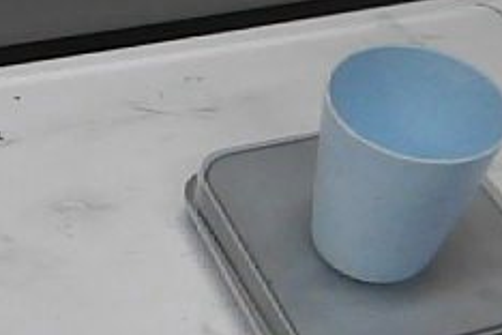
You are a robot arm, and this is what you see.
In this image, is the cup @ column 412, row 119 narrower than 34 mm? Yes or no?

No

